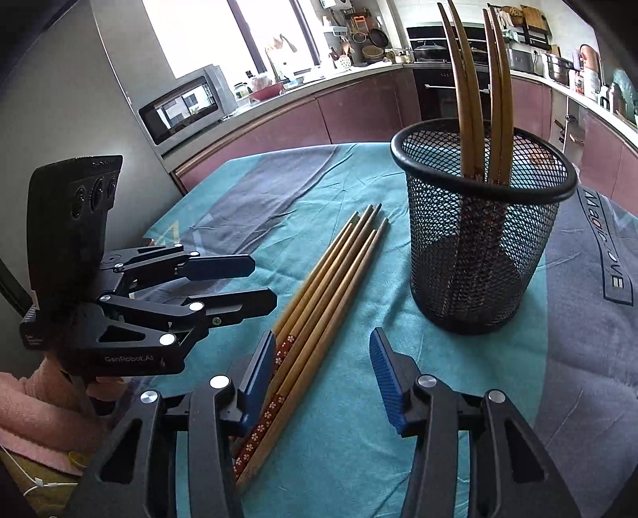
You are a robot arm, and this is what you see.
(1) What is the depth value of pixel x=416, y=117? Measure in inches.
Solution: 70.5 inches
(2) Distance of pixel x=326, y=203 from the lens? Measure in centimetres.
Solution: 25.1 centimetres
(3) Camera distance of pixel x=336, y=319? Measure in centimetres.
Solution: 15.4 centimetres
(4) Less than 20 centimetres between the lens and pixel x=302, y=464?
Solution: yes
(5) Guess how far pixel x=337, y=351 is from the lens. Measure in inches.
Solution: 5.6 inches
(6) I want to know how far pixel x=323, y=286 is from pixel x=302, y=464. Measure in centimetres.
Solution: 11.7 centimetres
